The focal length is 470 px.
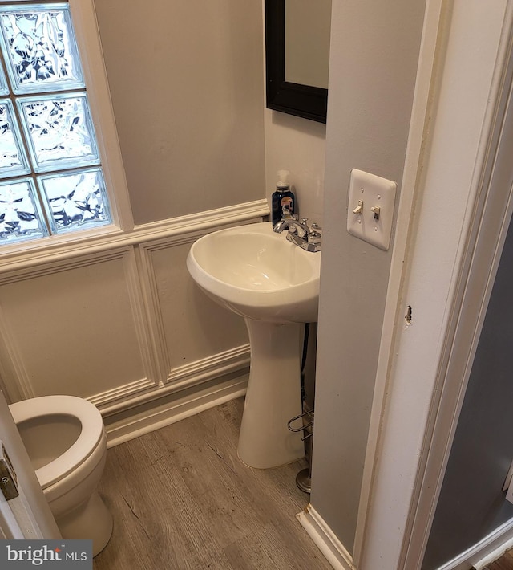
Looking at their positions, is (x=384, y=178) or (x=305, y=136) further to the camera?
(x=305, y=136)

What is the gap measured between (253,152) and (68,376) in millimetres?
1000

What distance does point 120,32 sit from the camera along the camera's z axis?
1282 mm

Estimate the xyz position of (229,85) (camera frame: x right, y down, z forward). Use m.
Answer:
(-0.09, -0.64, 1.49)

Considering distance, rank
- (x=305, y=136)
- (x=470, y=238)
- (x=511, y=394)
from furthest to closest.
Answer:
(x=305, y=136)
(x=511, y=394)
(x=470, y=238)

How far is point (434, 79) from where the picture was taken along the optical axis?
2.14ft

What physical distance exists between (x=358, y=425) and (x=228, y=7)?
1.23 metres

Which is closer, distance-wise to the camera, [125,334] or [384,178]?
[384,178]

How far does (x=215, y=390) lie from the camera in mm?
1928

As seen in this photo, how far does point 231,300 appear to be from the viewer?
3.96 ft

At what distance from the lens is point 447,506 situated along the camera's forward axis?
107cm

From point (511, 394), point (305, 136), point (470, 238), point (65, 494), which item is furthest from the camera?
point (305, 136)

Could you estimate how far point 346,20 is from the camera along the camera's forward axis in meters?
0.77

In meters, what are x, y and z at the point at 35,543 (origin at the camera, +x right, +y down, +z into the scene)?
(-0.31, 0.36, 0.66)

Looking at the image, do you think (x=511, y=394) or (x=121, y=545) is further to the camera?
(x=121, y=545)

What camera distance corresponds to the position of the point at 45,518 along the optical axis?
2.55 feet

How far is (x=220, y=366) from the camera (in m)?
1.88

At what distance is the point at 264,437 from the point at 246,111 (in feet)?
3.62

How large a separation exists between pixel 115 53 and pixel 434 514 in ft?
4.64

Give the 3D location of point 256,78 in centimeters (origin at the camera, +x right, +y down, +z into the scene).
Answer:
(0, -67, 152)

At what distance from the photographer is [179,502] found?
1.54 meters

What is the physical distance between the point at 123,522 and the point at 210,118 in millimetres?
1322

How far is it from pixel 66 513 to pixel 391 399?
92 centimetres
